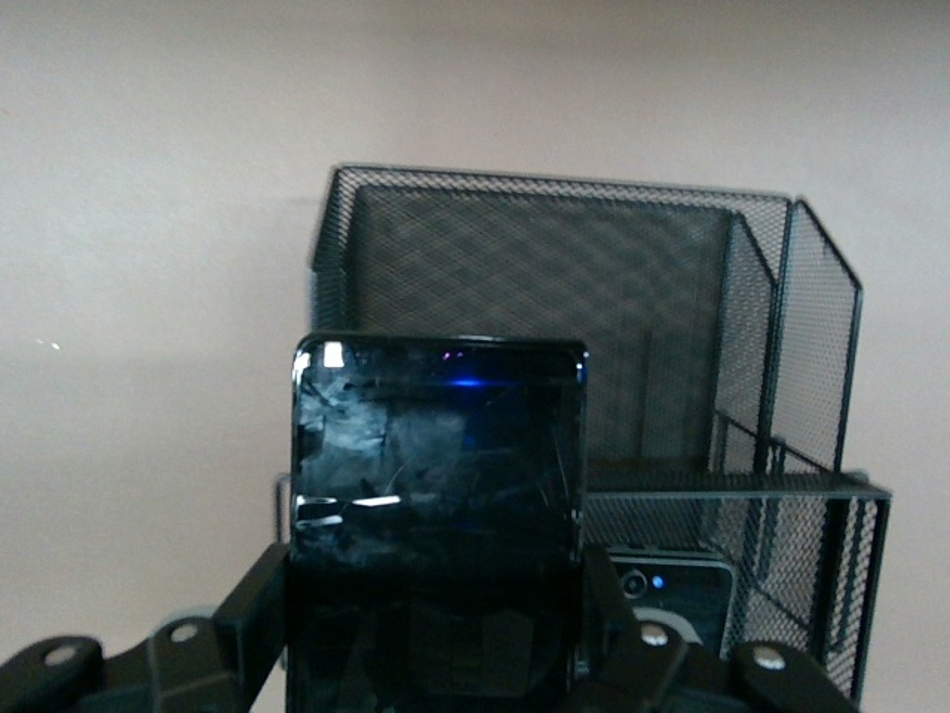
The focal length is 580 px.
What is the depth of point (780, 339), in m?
0.316
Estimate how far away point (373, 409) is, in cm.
14.1
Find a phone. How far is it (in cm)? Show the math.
Location: (437, 468)
Edges: (289, 520), (579, 526)
Size in pixels = sqrt((579 - 289)^2 + (526 - 520)^2) = 290 px
True size: about 7.1 cm
Depth = focal length * true size / size in pixels = 580 * 7.1 / 290 = 14.2 cm
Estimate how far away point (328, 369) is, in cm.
14.0
